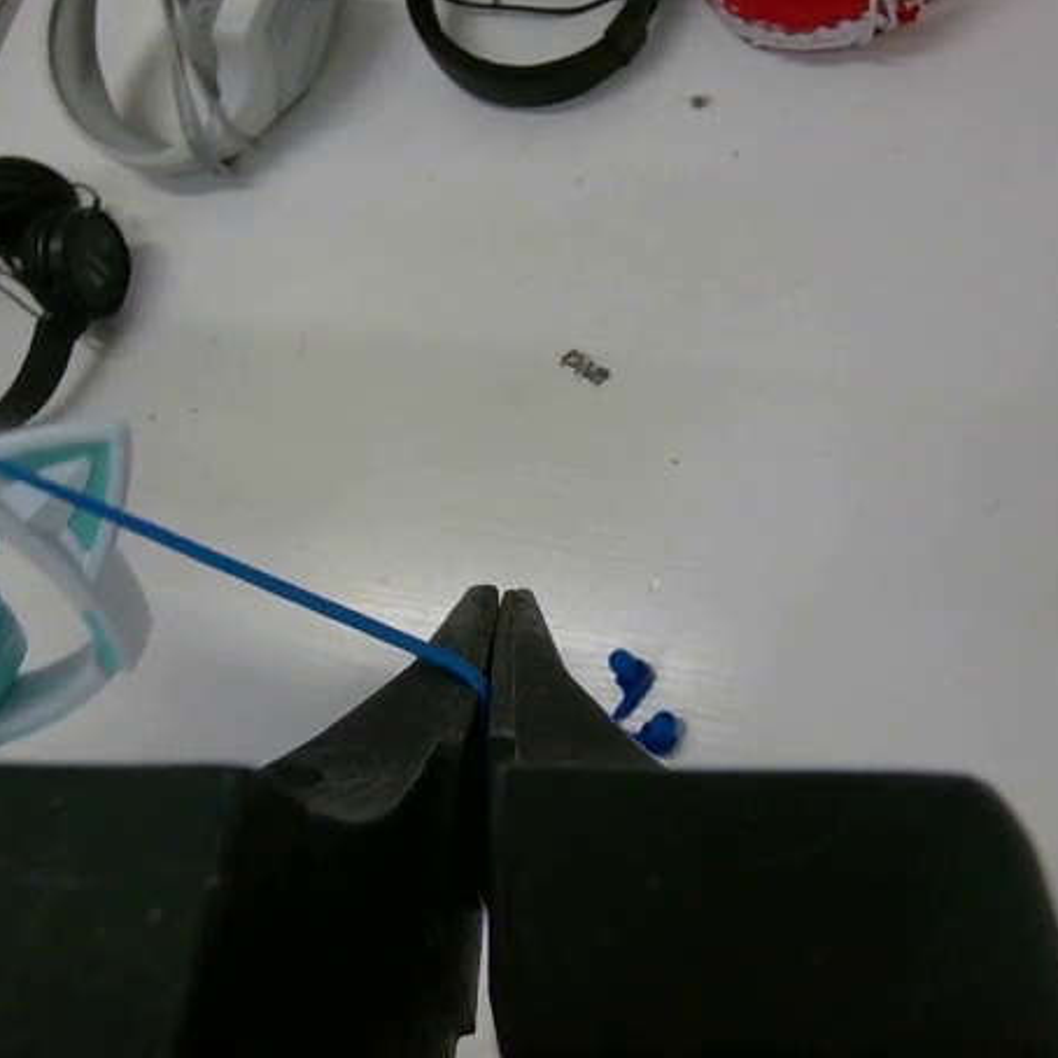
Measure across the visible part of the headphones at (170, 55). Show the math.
Physical size ≈ 18.0 cm
Edge pixels: (50, 55), (322, 55)
Apparent size = 322 − 50 = 272 px
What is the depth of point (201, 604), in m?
0.504
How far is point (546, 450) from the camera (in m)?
0.470
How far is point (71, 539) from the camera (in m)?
0.257
